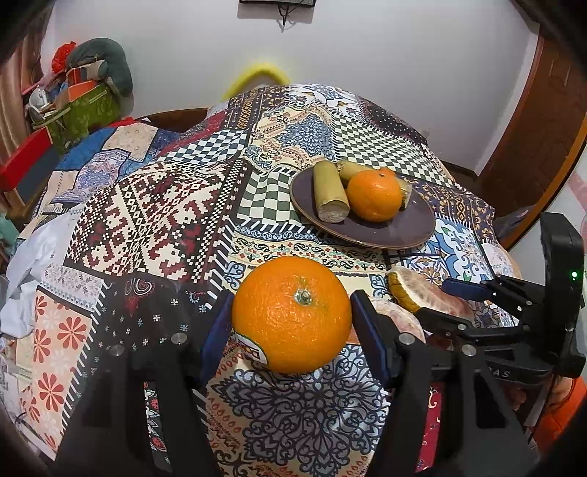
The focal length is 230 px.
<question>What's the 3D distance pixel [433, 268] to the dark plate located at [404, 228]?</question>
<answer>6.1 cm.</answer>
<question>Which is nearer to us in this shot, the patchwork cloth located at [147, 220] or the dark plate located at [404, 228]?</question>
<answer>The patchwork cloth.</answer>
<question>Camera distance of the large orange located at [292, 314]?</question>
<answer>8.7 cm.</answer>
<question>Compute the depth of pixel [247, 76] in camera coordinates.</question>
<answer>105.5 cm.</answer>
